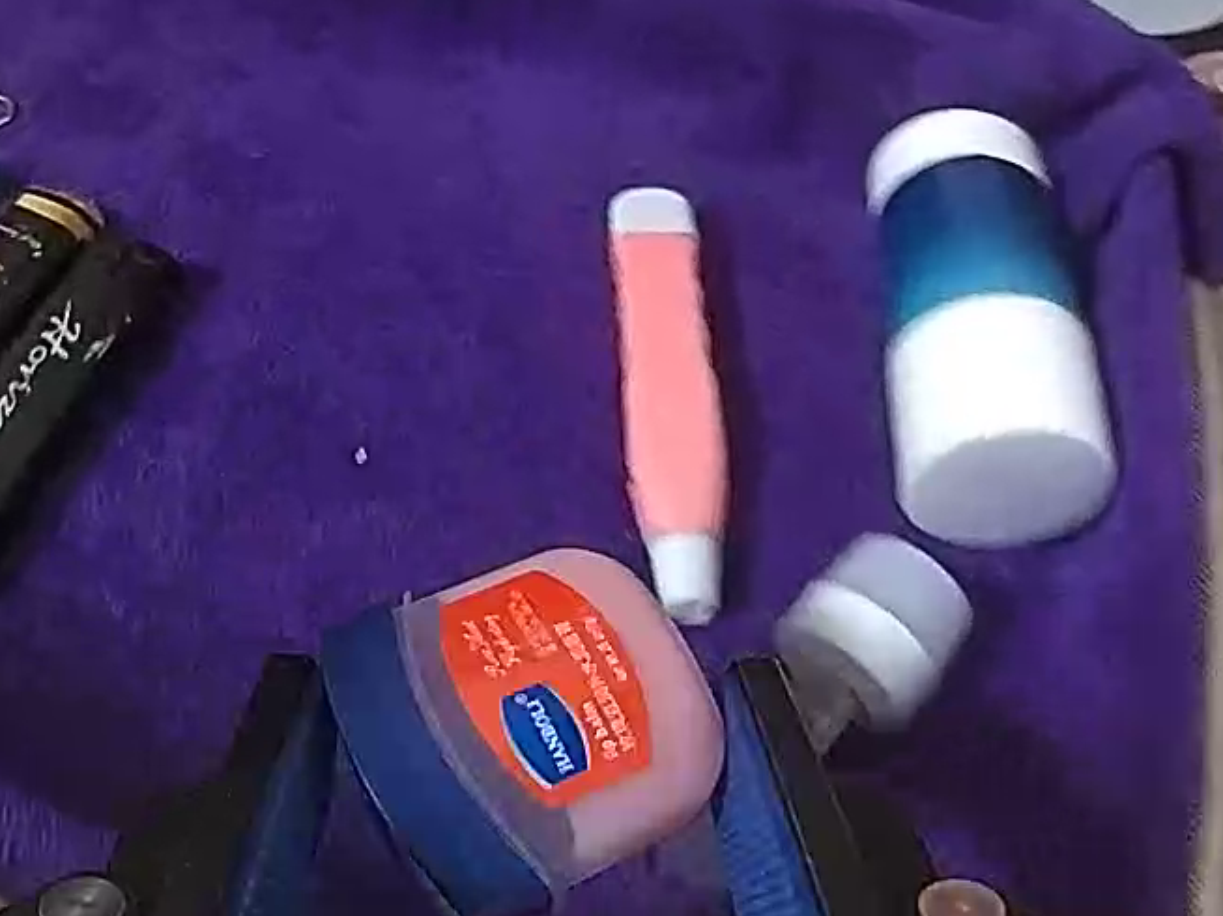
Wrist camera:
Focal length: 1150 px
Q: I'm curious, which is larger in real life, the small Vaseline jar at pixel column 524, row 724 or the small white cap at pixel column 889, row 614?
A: The small Vaseline jar
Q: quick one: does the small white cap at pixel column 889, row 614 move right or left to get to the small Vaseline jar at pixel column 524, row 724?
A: Left
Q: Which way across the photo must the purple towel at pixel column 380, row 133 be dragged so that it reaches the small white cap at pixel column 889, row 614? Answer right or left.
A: Right
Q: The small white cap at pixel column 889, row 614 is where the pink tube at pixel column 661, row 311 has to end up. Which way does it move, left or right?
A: Right
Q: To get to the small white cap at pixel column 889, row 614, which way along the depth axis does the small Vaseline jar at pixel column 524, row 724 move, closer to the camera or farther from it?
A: Farther
